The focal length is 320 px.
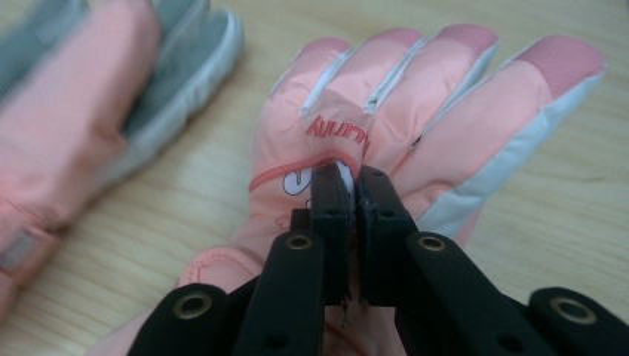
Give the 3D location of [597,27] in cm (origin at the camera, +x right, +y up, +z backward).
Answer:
(23.4, 12.4, -26.5)

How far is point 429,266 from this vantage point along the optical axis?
2.44 inches

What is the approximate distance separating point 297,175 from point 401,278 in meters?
0.057

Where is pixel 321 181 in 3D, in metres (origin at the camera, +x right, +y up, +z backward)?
(0.002, -0.001, -0.094)

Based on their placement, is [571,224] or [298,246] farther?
[571,224]

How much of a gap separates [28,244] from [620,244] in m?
0.280

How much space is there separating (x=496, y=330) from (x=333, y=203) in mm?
43

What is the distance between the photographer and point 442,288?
5.6 centimetres

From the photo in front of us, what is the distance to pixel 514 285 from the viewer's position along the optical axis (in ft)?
0.522

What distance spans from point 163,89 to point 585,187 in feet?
0.792

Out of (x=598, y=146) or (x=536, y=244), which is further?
(x=598, y=146)

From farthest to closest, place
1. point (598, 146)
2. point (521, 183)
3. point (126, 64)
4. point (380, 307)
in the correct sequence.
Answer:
point (598, 146)
point (521, 183)
point (126, 64)
point (380, 307)

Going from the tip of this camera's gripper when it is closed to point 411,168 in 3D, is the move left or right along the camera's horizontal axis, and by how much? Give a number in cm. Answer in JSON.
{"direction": "right", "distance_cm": 2.5}

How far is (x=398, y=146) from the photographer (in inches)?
4.41

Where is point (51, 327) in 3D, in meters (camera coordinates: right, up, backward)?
(-0.105, -0.060, -0.128)

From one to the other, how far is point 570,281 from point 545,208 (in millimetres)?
40

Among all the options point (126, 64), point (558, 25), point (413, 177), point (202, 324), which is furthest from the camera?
point (558, 25)

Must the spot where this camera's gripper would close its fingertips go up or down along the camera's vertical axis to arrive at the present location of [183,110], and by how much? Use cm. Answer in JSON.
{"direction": "up", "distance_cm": 3.9}

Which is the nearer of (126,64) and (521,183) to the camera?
(126,64)

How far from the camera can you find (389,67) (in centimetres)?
12.0

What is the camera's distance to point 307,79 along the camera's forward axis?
12.4 centimetres

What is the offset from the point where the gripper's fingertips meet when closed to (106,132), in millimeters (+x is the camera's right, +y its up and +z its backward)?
(-91, 24, -15)

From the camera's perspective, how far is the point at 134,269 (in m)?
0.142

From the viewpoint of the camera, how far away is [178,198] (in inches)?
6.23

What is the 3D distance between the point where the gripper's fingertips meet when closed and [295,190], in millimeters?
16

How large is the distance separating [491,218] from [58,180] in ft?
0.653

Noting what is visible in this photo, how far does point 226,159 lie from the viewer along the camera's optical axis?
17.1 cm
